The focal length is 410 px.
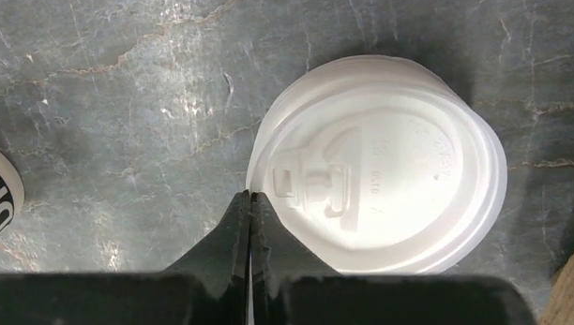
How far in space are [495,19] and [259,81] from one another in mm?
98

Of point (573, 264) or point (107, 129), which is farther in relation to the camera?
point (107, 129)

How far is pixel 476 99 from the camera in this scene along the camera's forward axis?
179 millimetres

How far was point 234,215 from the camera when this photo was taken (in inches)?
4.52

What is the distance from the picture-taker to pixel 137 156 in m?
0.217

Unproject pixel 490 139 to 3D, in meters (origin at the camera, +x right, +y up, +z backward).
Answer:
(0.074, 0.009, -0.154)

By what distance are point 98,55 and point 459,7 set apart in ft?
0.530

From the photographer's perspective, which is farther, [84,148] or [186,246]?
[186,246]

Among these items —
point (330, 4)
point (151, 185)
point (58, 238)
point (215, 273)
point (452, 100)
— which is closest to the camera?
point (215, 273)

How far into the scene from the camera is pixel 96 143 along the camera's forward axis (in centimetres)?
21.7

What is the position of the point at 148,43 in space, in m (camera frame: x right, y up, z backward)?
(-0.065, 0.056, -0.184)

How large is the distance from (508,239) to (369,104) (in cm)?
11.8

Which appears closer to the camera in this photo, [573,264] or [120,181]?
[573,264]

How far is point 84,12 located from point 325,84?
0.119 m

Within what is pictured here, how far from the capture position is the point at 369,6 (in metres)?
0.165

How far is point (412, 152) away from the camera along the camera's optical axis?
0.524ft

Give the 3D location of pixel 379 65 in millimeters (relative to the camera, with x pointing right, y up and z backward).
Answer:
(36, 38, -160)

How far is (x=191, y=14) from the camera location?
0.575 feet

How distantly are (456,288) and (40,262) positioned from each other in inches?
12.26

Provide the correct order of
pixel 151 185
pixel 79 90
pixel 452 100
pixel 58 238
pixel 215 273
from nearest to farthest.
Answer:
pixel 215 273, pixel 452 100, pixel 79 90, pixel 151 185, pixel 58 238

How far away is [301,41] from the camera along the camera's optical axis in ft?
0.575

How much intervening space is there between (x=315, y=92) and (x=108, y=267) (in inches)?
7.82

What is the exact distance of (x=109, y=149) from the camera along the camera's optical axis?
0.714 ft
